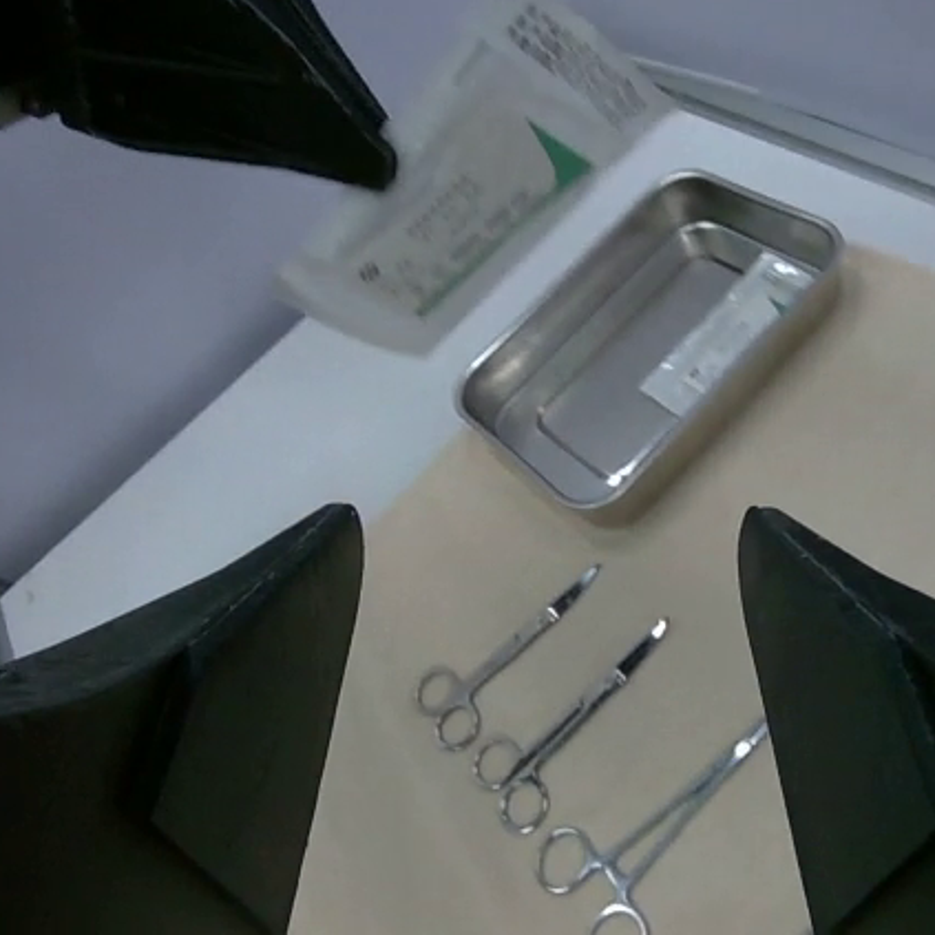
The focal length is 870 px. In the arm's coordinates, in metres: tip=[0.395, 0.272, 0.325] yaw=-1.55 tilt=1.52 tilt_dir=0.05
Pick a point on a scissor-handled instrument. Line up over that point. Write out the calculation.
Scissor-handled instrument: pixel (518, 781)
Where the gripper would land: (834, 838)
Error right in the image: about -0.156 m
Error up in the image: about 0.038 m
Image right, in the arm's axes = (cos(yaw), sin(yaw)) = (cos(-1.55), sin(-1.55)) = (0.021, -1.000)
Image up, in the arm's axes = (-sin(yaw), cos(yaw)) = (1.000, 0.021)
Move = error right * image right + error up * image up = -0.156 * (0.021, -1.000) + 0.038 * (1.000, 0.021) = (0.035, 0.157) m
Goal = tip + move = (0.395, 0.272) + (0.035, 0.157) = (0.430, 0.429) m
Distance to move = sqrt(0.035^2 + 0.157^2) = 0.161 m
Lined up before moving (within 0.02 m)? 0.161 >= 0.02, so no
